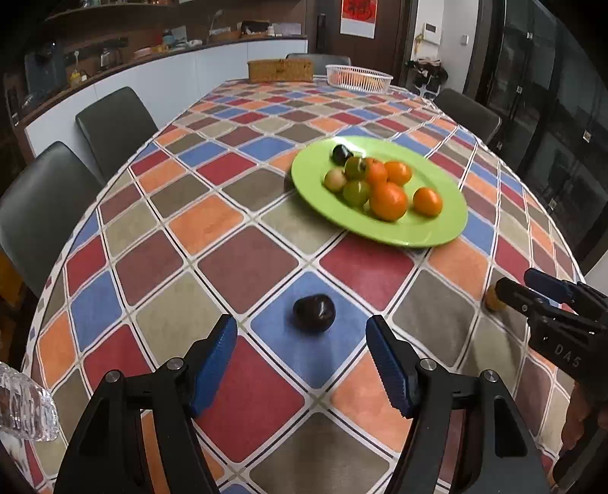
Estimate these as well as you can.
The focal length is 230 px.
What is the distance between the loose dark plum at (314, 312) and the kiwi at (491, 300), measured point to point in centimeters?
Answer: 16.7
What is the distance between the wicker box at (280, 70) and the green plate at (437, 232), measured point to point in centimeters?
Answer: 85.9
What is the distance between the spot at pixel (425, 349) and the spot at pixel (271, 376), measured point to point in centimeters?
Answer: 11.3
What is the distance between the spot at pixel (348, 398) and the spot at pixel (322, 105), measured point to point in centimeters?
Answer: 58.3
What is the distance between the spot at pixel (142, 418) and the spot at pixel (228, 307), measured point to point in centimeters?
Answer: 11.4
